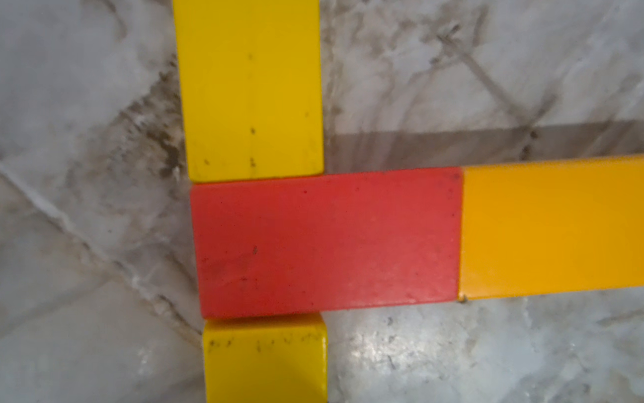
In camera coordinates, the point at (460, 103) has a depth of 96 millimeters.
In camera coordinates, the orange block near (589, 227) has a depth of 88 millimeters.
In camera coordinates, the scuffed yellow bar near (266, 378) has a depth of 75 millimeters.
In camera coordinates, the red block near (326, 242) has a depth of 76 millimeters.
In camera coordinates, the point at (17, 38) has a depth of 73 millimeters.
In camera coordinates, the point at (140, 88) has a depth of 80 millimeters.
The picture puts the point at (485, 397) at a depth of 105 millimeters.
